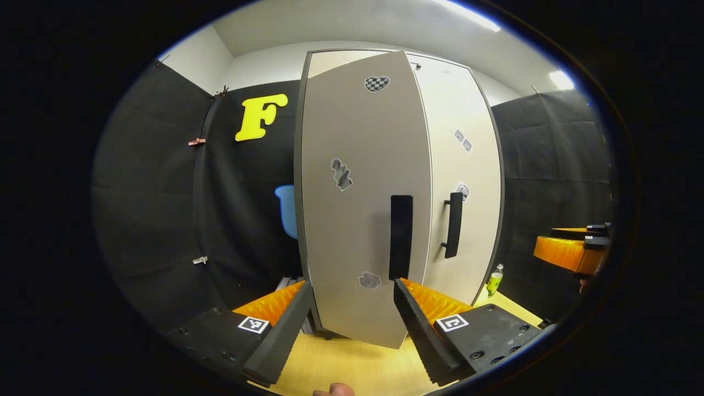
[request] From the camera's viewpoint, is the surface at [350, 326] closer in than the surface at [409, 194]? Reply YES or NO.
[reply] NO.
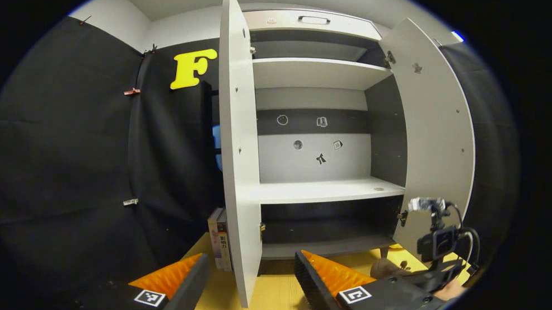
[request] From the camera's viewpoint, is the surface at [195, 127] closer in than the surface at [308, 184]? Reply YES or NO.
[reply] NO.
